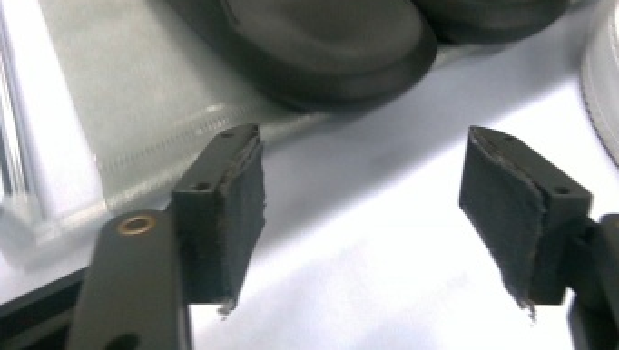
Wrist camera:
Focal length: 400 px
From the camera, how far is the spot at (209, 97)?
195 millimetres
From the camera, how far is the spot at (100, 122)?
190 millimetres
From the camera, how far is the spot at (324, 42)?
168 millimetres
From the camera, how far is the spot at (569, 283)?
75 millimetres
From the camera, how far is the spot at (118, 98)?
198 millimetres
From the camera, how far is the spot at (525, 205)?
79 millimetres
